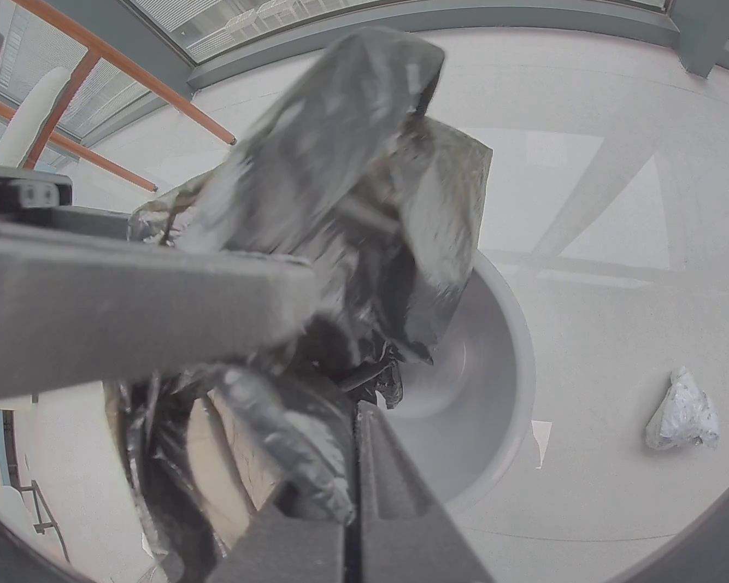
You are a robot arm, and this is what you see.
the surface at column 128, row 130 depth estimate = 93.4 centimetres
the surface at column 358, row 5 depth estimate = 49.8 centimetres
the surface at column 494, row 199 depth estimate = 39.1 centimetres
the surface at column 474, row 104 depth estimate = 41.8 centimetres
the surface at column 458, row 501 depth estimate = 15.0 centimetres
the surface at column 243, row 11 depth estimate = 53.4 centimetres
